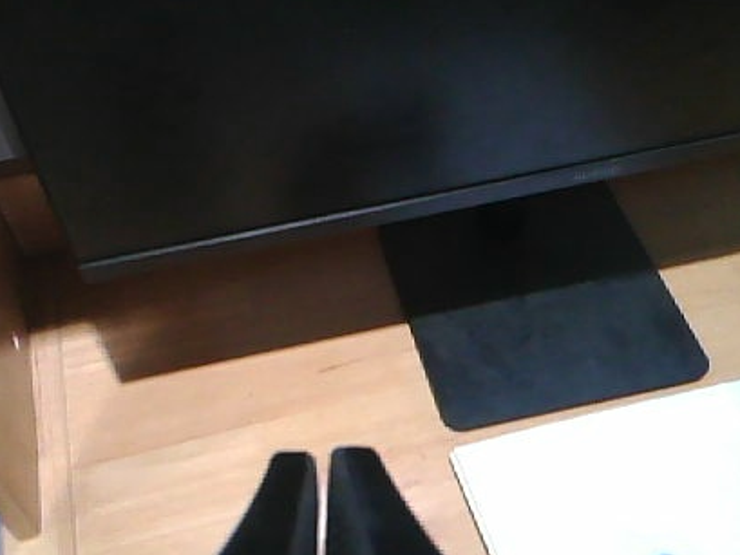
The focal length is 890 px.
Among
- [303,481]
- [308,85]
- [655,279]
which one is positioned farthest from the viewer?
[655,279]

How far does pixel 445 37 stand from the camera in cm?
39.1

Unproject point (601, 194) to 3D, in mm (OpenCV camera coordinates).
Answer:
(169, -61, 672)

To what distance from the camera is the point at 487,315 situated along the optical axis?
0.609m

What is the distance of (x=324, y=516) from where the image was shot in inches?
3.90

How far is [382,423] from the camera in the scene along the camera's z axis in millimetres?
566

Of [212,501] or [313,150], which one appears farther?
[212,501]

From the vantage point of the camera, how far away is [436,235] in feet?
2.135

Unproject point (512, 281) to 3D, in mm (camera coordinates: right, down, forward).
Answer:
(98, 3, 626)

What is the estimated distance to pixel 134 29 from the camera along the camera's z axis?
1.141 feet

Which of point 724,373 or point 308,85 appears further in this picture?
point 724,373

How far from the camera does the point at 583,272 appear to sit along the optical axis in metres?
0.629

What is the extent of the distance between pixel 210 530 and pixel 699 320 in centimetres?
34.7

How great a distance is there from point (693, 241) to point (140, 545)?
430 millimetres

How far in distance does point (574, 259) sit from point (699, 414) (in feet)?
0.442

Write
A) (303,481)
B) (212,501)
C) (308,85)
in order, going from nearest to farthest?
(303,481), (308,85), (212,501)

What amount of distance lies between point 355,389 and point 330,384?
0.017 meters

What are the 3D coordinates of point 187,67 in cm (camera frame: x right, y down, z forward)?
(-7.6, -8.7, 36.7)

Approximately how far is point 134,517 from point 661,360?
345 mm

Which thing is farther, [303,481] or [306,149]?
[306,149]

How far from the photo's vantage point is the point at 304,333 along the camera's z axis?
611 millimetres

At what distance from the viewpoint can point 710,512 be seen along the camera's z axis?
20.61 inches

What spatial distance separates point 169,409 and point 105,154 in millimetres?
234
